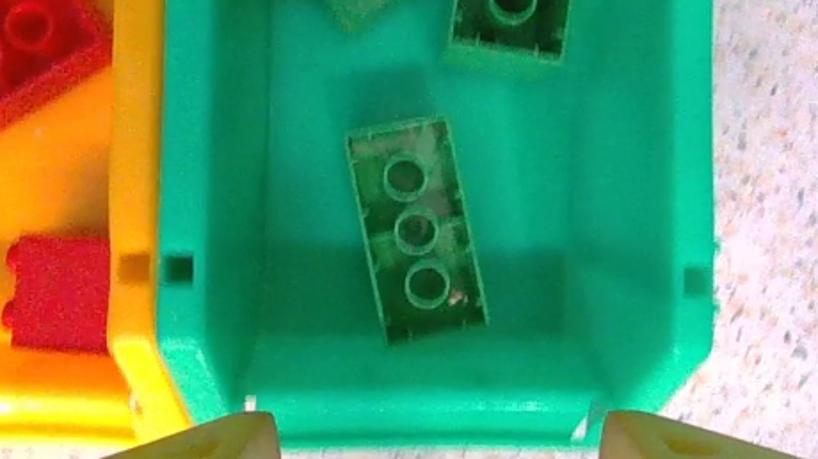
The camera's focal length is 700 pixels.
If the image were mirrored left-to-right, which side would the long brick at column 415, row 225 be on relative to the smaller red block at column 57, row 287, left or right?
left
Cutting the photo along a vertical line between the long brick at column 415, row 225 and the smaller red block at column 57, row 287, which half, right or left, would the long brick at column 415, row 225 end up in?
right
